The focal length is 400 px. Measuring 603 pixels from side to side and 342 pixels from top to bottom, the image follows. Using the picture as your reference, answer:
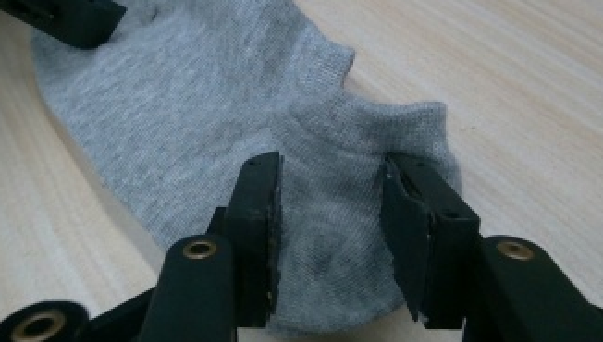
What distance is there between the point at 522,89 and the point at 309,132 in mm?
81

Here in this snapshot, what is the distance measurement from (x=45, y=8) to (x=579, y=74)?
0.175 metres

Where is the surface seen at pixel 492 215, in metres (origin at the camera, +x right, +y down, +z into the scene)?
(0.055, 0.013, 0.116)

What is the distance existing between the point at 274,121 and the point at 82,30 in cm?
7.3

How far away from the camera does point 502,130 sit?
12.8 cm

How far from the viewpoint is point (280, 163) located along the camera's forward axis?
0.095 meters

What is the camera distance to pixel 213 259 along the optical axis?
0.209 ft

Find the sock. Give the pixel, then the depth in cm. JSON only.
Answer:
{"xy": [221, 97], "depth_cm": 12.0}

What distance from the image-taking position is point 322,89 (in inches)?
4.09

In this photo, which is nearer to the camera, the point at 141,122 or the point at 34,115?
the point at 141,122

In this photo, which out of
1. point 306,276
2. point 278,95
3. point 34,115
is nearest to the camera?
point 306,276

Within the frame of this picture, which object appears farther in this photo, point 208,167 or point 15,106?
point 15,106

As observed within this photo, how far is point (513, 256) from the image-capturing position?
6.6 centimetres

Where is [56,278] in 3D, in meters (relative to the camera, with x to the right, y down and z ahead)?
(-0.071, 0.031, 0.115)

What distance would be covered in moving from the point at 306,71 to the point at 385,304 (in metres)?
0.064

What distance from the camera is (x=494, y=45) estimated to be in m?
0.144

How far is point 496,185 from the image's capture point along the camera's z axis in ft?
0.395

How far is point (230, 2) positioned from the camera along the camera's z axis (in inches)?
4.65
